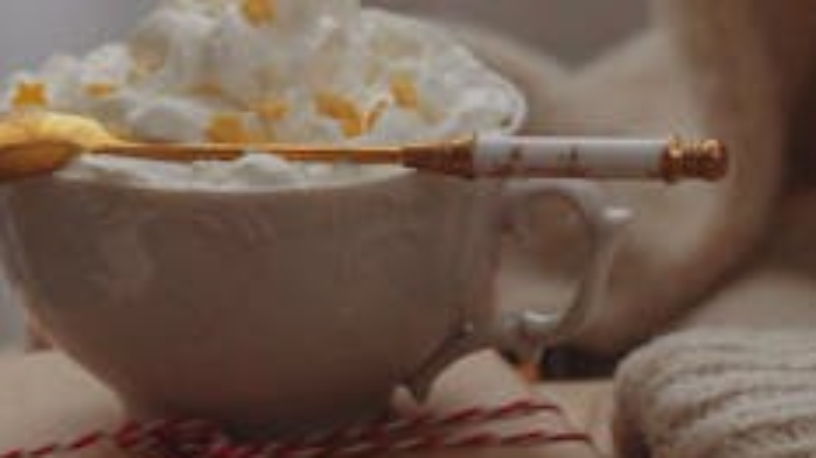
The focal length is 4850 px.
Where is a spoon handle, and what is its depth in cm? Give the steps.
Location: (492, 155)
Edge pixels: (92, 148), (723, 155)
Size in pixels = sqrt((723 - 92)^2 + (155 - 148)^2) = 631 px
Actual size: about 11.5 cm
Depth = focal length * actual size / size in pixels = 4850 * 11.5 / 631 = 88.4 cm
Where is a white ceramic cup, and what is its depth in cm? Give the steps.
Location: (281, 284)
Edge pixels: (15, 284), (604, 277)
Size in pixels = sqrt((604 - 15)^2 + (284 - 277)^2) = 589 px
Actual size: about 10.8 cm
Depth = focal length * actual size / size in pixels = 4850 * 10.8 / 589 = 88.9 cm
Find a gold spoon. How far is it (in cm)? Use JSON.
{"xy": [439, 159], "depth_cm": 88.3}
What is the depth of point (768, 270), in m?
1.106
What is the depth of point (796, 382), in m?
0.878
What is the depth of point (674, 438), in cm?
87.7
